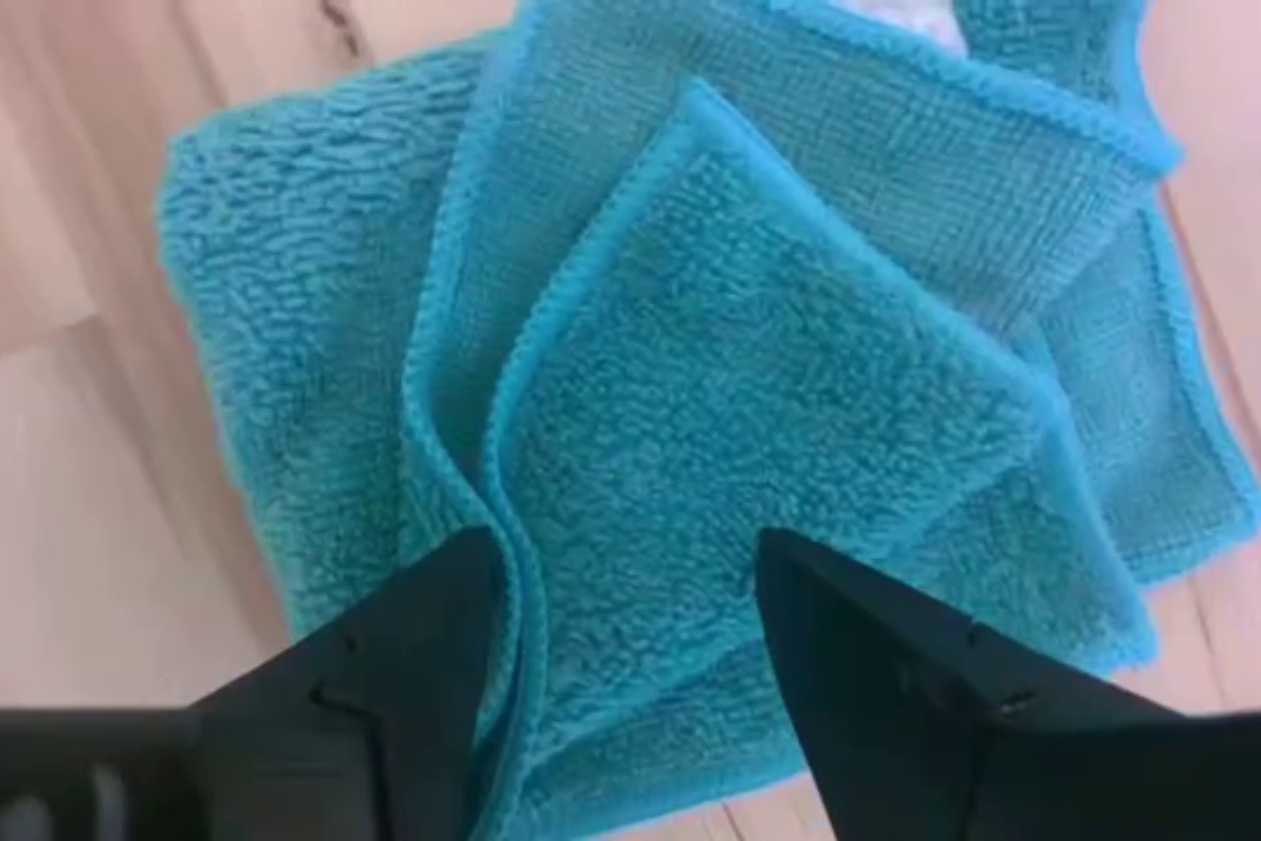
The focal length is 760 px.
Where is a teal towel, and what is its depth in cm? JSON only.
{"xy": [741, 400], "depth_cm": 11.7}
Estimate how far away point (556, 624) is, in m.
0.120
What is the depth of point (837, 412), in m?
0.116
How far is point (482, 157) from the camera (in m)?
0.113
